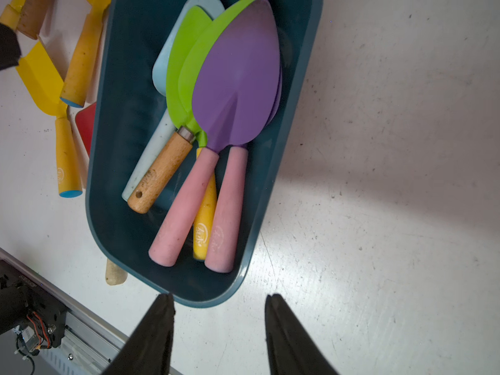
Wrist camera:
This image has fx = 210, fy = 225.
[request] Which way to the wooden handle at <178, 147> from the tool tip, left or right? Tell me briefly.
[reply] The answer is left.
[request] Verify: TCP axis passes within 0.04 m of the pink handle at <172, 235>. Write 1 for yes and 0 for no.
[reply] 0
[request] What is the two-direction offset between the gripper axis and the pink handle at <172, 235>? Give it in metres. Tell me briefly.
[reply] Go 0.046 m to the left and 0.028 m down.
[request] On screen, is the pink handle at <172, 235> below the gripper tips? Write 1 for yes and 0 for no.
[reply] 0.
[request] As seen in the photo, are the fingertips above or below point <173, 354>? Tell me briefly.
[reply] The fingertips appear above point <173, 354> in the photo.
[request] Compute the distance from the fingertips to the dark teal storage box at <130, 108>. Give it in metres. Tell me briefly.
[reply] About 0.193 m.
